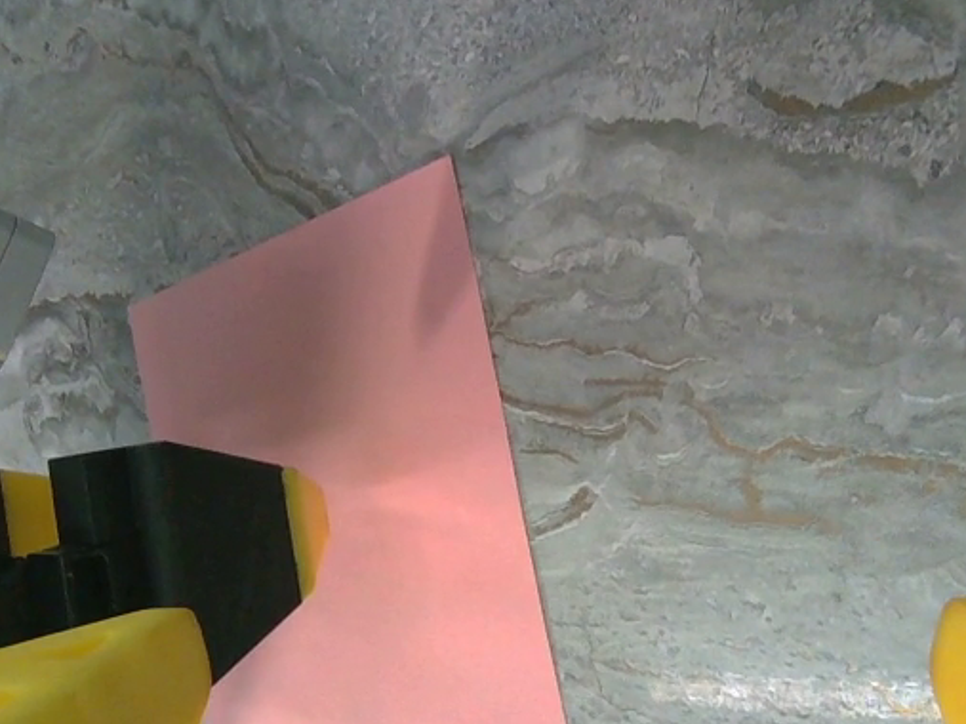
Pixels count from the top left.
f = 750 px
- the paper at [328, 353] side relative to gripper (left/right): left
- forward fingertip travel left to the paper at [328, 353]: 6 inches
